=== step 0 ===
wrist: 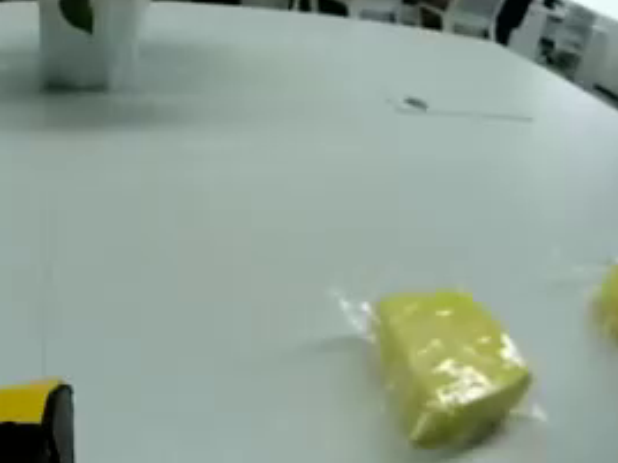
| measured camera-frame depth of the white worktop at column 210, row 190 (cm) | 42.4 |
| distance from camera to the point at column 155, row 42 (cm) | 72.0 |
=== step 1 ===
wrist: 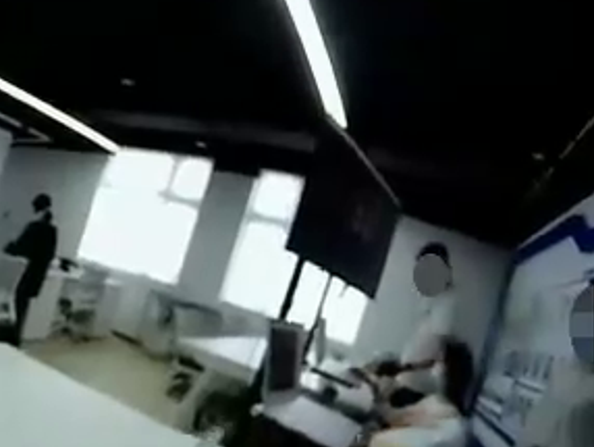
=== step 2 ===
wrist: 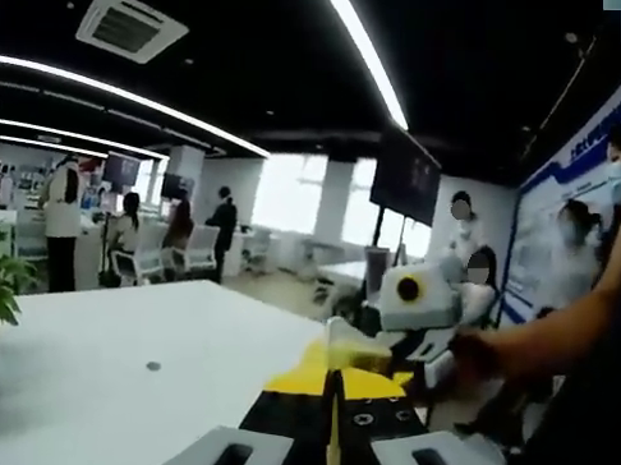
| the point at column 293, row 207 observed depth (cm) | 517.6 |
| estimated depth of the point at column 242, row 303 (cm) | 112.4 |
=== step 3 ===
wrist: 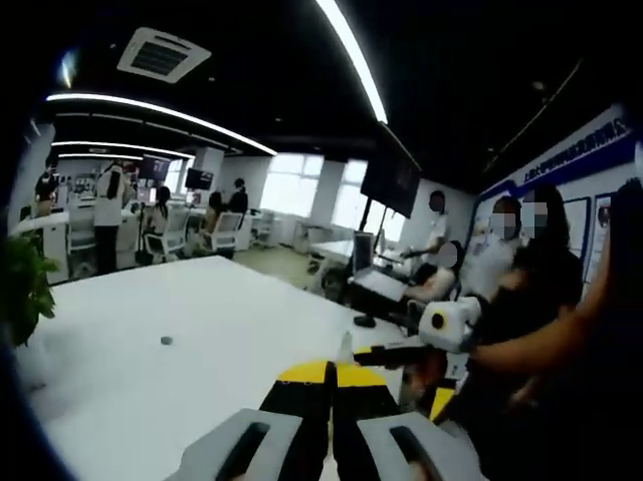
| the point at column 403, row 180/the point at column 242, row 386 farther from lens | point at column 403, row 180 |
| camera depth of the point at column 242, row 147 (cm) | 478.2 |
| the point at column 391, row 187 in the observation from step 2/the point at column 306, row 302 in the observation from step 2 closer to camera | point at column 391, row 187 in the observation from step 2 |
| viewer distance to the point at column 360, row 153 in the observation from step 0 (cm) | 54.0 |
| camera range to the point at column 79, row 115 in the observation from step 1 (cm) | 443.7 |
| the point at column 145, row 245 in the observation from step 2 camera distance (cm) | 226.5 |
